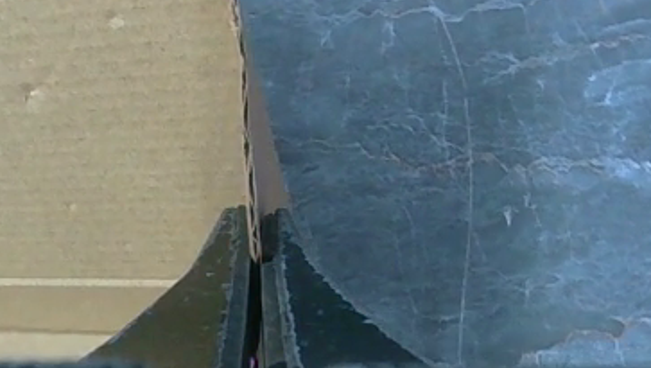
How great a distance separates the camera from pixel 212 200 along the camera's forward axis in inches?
6.77

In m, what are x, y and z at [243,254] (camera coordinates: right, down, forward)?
(-0.013, 0.010, 0.118)

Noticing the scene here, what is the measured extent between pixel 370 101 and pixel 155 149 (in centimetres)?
11.1

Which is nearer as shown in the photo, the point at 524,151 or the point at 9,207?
the point at 9,207

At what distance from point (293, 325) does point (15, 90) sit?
0.09 metres

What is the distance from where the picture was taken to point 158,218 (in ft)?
0.59

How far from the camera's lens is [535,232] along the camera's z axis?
240mm

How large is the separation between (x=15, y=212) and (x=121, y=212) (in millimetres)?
27

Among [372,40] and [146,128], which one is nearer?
[146,128]

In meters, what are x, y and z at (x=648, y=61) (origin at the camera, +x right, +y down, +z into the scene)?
(0.100, -0.038, 0.247)

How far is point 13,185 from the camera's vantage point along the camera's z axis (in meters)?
0.17

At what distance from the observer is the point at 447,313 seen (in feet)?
0.78

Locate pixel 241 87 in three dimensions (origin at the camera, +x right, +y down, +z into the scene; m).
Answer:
(-0.016, -0.018, 0.146)

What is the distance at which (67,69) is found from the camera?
14.7 cm

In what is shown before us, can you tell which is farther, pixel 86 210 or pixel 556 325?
pixel 556 325

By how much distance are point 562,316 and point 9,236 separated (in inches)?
6.11

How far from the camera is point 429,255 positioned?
0.24 m

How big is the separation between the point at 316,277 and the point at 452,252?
14.0 cm

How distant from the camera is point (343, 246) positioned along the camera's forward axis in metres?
0.25

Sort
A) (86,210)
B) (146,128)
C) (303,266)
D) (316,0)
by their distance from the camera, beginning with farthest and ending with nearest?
(316,0) → (86,210) → (146,128) → (303,266)

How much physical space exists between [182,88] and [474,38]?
137 millimetres

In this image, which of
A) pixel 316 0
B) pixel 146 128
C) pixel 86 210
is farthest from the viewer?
pixel 316 0

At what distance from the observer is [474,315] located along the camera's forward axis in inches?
9.31
